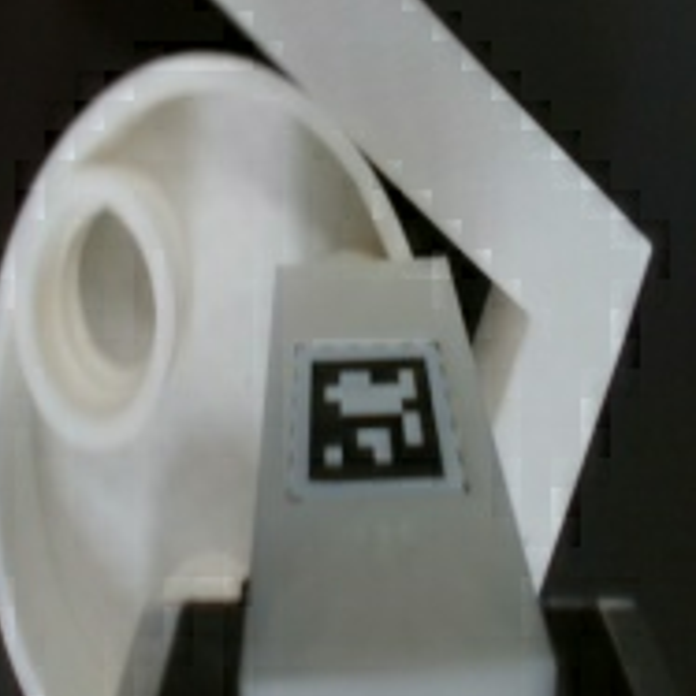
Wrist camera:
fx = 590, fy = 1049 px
(1) What's the depth to point (392, 254)?
Solution: 5.0 inches.
(2) quick q: point (522, 132) under 2 inches from the cam?
Solution: No.
(3) Measure point (470, 65) to point (645, 340), straight line.
Solution: 2.9 inches.
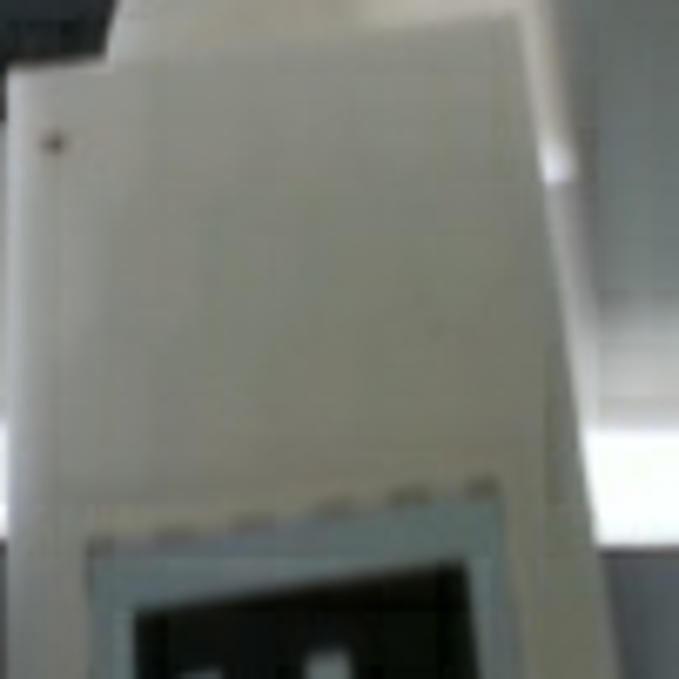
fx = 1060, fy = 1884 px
(4) What's the depth to point (615, 440)?
Solution: 6.0 inches.
(5) quick q: point (621, 447) under 3 inches from the cam?
Solution: No.
(6) Measure point (655, 574) to point (662, 447), straight line.
Solution: 3.8 inches.
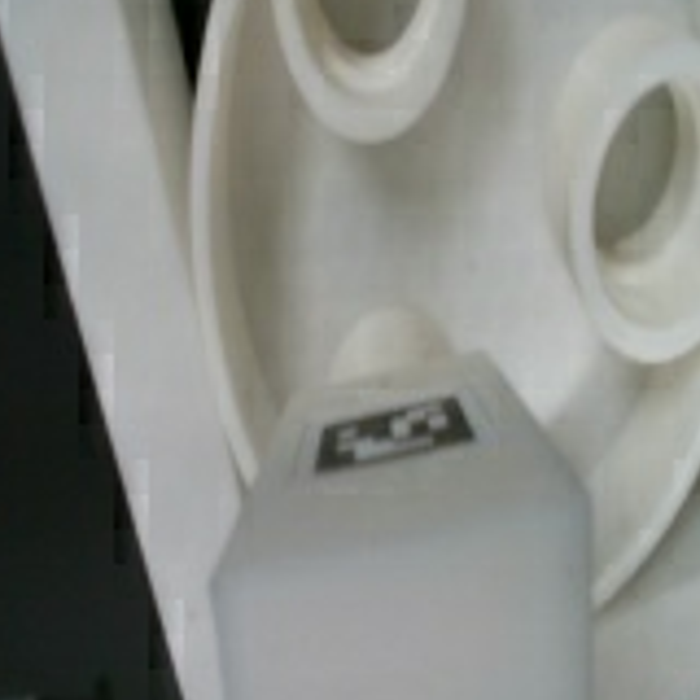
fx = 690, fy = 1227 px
(7) What's the depth to point (356, 304)?
Solution: 5.9 inches.
(8) quick q: point (15, 566) under 10 inches from the cam?
Solution: Yes.
(9) Measure point (553, 680) to point (15, 566), straight line.
Solution: 5.7 inches.
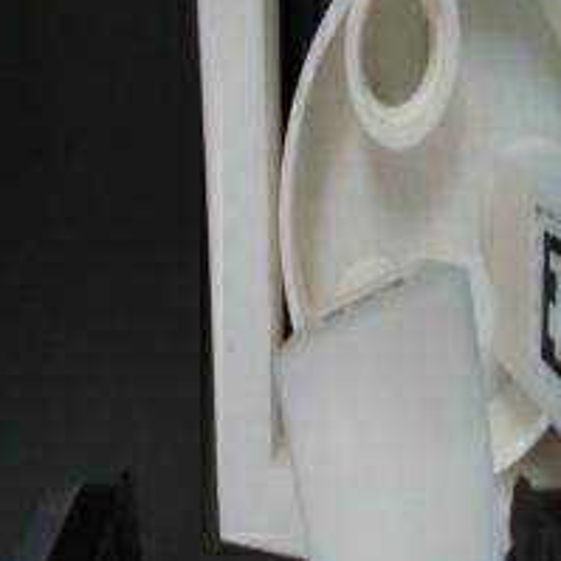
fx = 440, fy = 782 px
(10) What's the depth to point (167, 308)?
Solution: 7.4 inches.
(11) quick q: point (145, 418) under 10 inches from the cam?
Solution: Yes.
(12) Measure point (277, 427) to point (491, 38), straight line.
Solution: 4.2 inches.
